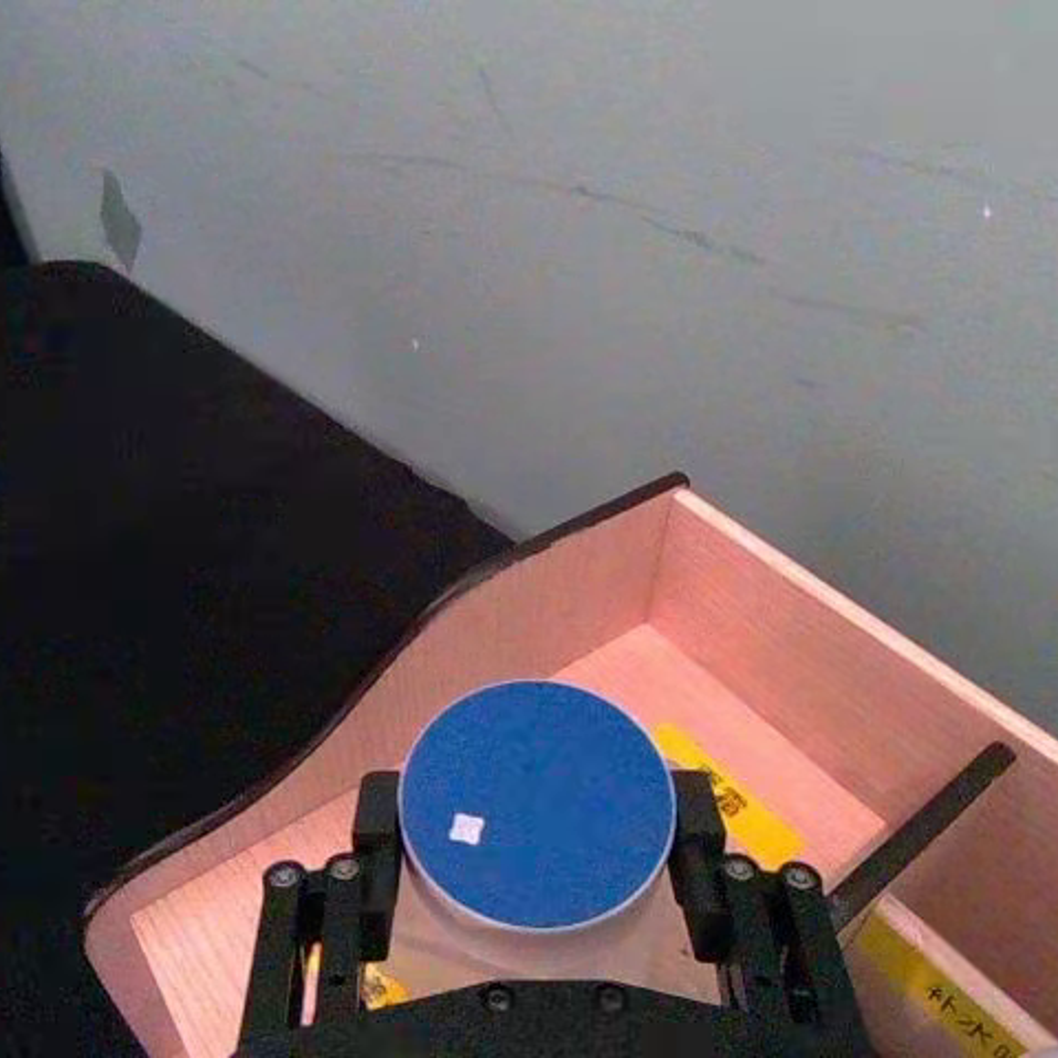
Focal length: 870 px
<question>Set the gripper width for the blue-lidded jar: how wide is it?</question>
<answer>0.046m</answer>
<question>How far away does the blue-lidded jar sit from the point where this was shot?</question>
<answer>0.144m</answer>
